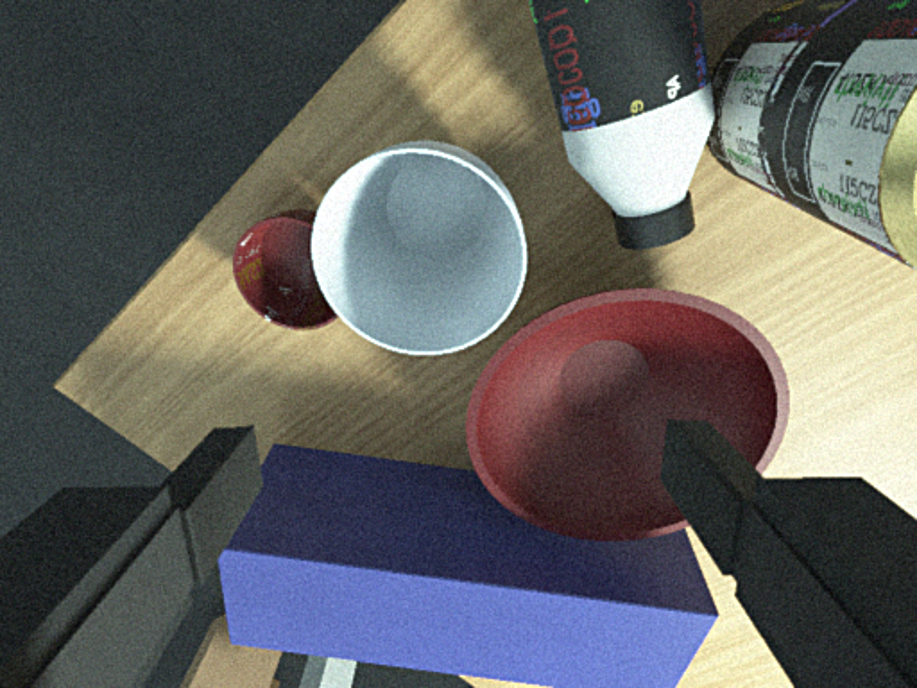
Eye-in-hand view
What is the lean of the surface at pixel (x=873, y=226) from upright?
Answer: 0 degrees.
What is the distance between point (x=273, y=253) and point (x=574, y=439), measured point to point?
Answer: 18.3 centimeters.
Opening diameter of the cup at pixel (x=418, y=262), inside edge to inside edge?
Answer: 7.2 centimeters.
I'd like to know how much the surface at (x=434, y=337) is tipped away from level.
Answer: 88 degrees.
